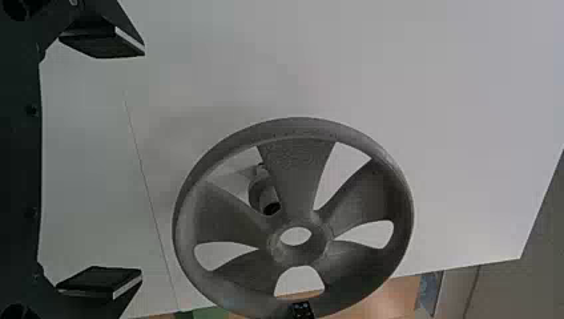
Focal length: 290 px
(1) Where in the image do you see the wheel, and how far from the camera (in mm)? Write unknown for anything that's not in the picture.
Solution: (299,165), 310 mm
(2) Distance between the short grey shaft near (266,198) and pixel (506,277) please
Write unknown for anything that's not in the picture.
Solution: 2158 mm
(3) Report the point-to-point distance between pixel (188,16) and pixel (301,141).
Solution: 229 mm
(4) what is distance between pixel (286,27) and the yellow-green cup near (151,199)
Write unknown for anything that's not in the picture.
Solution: unknown
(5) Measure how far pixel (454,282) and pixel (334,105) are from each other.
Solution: 2113 mm
